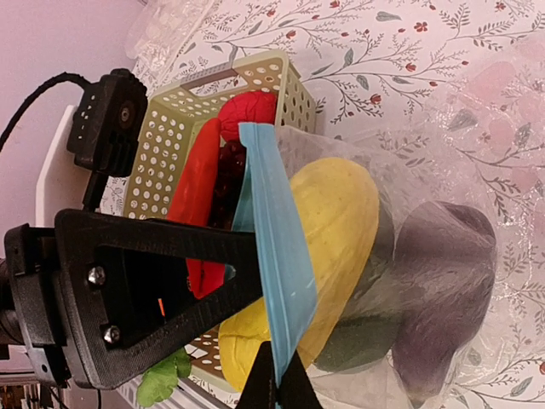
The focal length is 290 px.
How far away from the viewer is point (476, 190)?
8.05 inches

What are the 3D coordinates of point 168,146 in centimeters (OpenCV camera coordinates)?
(-14.0, -7.5, 36.4)

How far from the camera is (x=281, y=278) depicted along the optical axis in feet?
0.282

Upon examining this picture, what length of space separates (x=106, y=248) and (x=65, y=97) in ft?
2.094

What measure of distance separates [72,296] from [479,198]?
27.2 centimetres

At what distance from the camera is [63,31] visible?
1.497ft

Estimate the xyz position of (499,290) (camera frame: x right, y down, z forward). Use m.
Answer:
(0.182, 0.070, 0.178)

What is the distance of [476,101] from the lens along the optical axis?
0.214 meters

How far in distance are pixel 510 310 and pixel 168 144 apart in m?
0.420

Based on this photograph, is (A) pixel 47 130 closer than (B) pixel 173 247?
No

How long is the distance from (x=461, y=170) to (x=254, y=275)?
213 mm

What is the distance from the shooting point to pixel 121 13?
56.3 cm

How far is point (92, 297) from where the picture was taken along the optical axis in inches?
3.21

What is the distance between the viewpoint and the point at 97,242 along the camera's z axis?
8.4cm

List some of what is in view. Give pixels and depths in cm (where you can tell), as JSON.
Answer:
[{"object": "zipper strip", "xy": [277, 247], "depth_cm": 9.1}, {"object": "dark green vegetable", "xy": [366, 342]}, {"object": "carrot", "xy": [197, 205], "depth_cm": 22.9}, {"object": "purple eggplant", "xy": [447, 273]}, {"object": "corn", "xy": [332, 231]}]

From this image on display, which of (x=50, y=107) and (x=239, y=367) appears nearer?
(x=239, y=367)

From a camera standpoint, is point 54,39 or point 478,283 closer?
point 478,283

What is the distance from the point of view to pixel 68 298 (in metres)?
0.077
